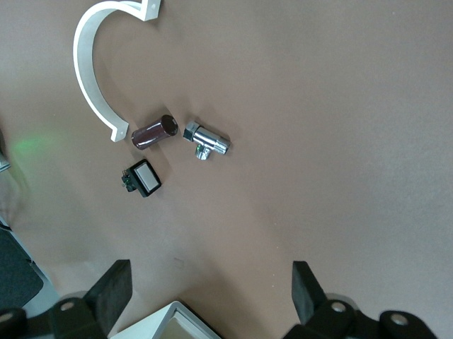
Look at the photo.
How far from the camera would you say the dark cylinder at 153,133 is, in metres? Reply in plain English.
The dark cylinder at 153,133 lies at roughly 0.356 metres from the camera.
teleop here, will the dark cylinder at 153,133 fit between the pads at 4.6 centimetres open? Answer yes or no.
Yes
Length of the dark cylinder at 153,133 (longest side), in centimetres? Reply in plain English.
Physically, the dark cylinder at 153,133 is about 6.6 centimetres in length.
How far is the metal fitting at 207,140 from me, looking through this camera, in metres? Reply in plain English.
The metal fitting at 207,140 sits 0.342 metres from the camera.
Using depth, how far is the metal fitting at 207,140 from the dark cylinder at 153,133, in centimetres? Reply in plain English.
The vector from the metal fitting at 207,140 to the dark cylinder at 153,133 has a length of 7.3 centimetres.
